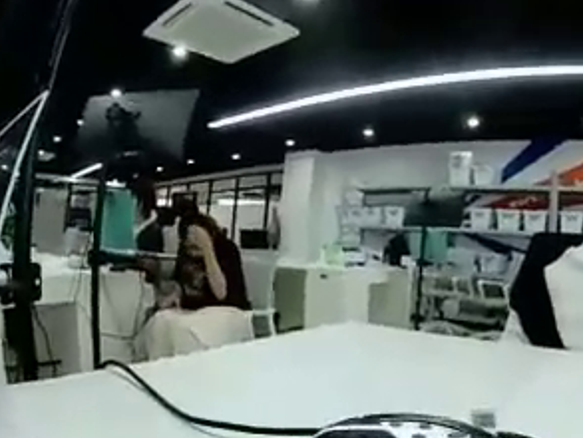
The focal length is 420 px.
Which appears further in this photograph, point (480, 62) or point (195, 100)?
point (480, 62)

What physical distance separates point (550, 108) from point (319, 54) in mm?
2713

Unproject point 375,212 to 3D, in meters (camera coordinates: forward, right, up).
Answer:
(5.205, 1.041, 0.091)

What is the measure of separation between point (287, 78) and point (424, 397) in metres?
4.345

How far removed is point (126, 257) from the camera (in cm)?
169.0

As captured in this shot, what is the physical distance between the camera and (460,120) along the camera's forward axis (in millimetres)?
4942

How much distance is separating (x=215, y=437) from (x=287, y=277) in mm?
3046

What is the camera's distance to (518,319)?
0.843 metres

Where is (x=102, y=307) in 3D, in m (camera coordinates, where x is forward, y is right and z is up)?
(1.736, -0.872, -0.355)

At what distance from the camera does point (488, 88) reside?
409.9 cm

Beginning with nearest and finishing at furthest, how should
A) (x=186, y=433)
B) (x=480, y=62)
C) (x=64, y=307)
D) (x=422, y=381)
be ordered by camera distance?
1. (x=186, y=433)
2. (x=422, y=381)
3. (x=64, y=307)
4. (x=480, y=62)

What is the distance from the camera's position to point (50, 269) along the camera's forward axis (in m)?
1.814

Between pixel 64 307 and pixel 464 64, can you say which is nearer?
pixel 64 307

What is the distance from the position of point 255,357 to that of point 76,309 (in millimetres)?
1411

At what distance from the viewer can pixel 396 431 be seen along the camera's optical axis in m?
0.103

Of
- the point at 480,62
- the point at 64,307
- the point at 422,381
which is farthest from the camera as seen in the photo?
the point at 480,62

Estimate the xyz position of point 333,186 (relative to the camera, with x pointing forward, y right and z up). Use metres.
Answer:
(5.648, 0.552, 0.441)

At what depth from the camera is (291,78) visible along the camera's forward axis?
4440mm

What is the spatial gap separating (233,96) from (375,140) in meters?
2.047

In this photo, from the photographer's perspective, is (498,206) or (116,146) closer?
(116,146)

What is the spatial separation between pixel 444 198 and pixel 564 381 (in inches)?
125.39

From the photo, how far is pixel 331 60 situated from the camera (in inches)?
156.72

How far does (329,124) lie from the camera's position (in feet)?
18.553
